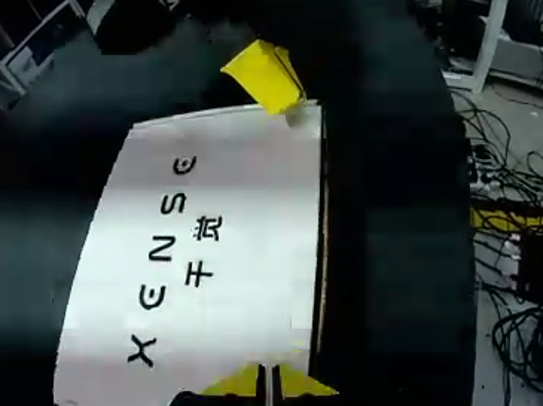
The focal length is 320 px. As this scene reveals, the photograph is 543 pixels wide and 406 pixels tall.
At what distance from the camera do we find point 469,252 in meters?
0.160

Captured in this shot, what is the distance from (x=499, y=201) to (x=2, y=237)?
1.301 metres

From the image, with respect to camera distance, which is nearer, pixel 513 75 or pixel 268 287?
pixel 268 287

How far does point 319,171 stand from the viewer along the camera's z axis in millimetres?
155

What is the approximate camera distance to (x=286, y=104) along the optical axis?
0.499ft

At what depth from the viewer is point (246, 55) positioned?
0.137 meters

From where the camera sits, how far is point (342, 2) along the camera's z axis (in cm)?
35.0

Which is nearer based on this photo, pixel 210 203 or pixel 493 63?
pixel 210 203

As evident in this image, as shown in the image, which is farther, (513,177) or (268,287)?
(513,177)

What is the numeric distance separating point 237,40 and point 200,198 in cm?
8.2

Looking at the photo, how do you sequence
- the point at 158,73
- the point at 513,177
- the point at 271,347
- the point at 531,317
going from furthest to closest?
the point at 513,177 → the point at 531,317 → the point at 158,73 → the point at 271,347

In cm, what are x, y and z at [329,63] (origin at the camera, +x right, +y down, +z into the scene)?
(5.3, -13.2, 27.1)

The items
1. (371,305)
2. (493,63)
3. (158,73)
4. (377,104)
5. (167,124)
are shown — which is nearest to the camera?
(371,305)

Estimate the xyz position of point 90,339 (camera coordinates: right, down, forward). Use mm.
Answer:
(-94, 67, 131)

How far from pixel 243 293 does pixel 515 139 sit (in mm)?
1512

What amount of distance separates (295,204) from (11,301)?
273mm

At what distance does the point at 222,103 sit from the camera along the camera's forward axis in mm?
265

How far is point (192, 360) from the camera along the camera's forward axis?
11.9 centimetres

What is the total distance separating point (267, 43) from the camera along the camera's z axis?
0.142m

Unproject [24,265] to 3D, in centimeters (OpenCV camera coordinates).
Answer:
(-23.1, 4.8, 22.3)

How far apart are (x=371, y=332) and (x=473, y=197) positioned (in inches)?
41.40

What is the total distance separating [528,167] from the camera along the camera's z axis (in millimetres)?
1005

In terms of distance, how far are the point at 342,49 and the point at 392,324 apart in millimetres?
255
